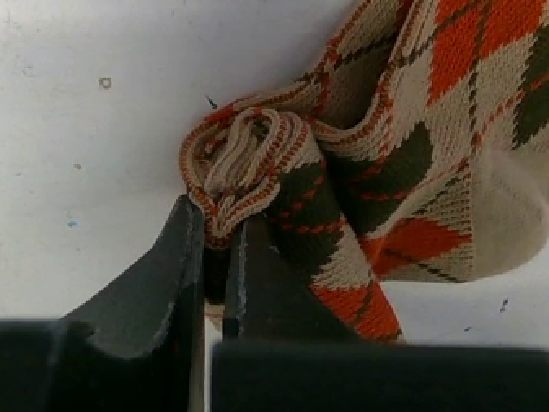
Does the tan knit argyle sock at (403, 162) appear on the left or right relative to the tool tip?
Right.
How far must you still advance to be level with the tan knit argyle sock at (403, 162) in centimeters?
1.4 cm.
